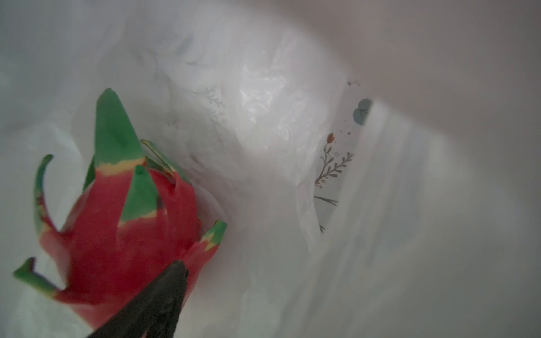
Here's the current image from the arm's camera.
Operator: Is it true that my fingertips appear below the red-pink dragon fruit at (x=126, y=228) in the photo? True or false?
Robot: True.
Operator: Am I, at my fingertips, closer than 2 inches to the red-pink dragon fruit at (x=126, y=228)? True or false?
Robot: False.
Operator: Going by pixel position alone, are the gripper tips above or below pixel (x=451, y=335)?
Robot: Above.
